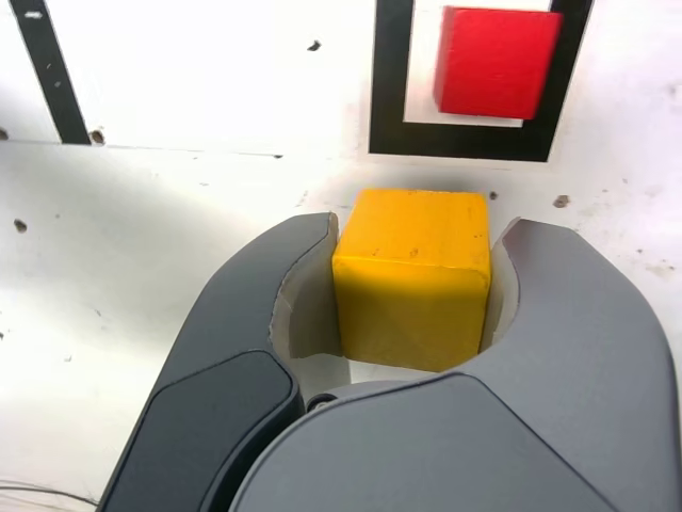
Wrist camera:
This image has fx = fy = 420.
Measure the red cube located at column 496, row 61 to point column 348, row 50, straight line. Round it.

Around 0.08 m, point to point.

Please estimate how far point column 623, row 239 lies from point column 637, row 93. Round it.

It's about 0.08 m.

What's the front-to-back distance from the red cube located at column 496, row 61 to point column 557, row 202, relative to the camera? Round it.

Just about 0.07 m.

